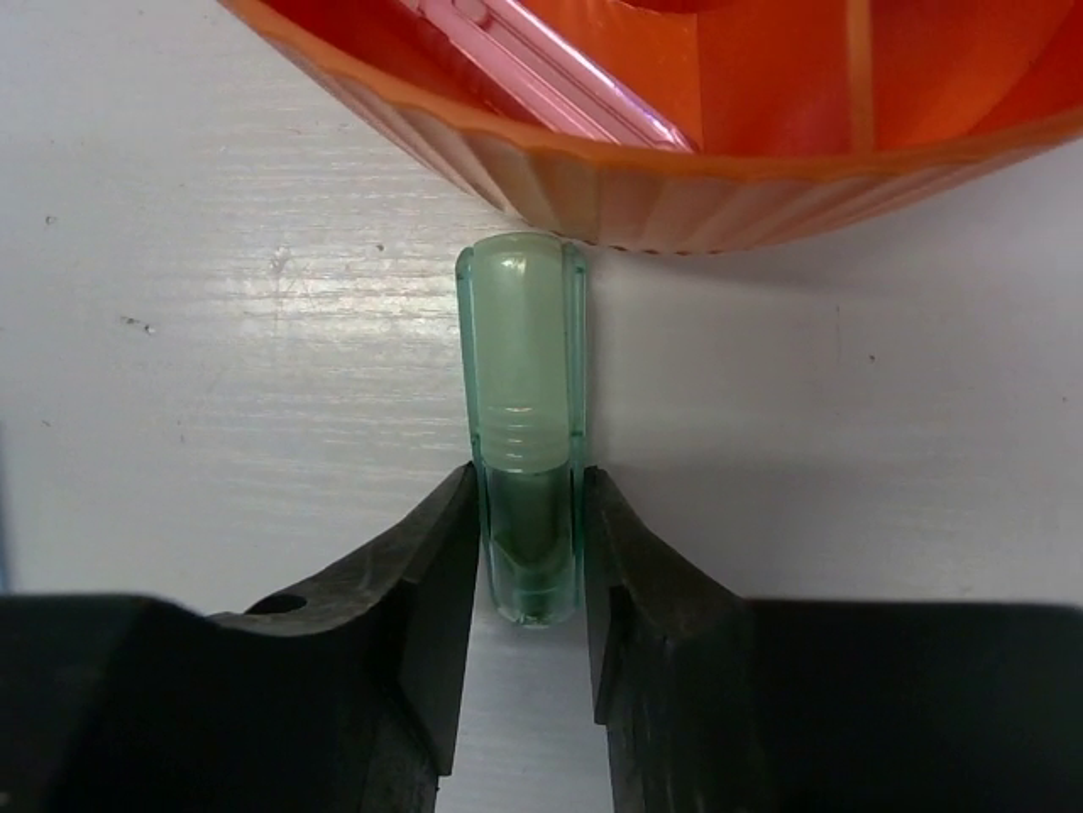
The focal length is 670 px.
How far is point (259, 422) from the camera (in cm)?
15.4
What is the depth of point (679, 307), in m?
0.145
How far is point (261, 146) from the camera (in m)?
0.147
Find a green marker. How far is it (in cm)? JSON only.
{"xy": [520, 280], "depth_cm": 13.4}
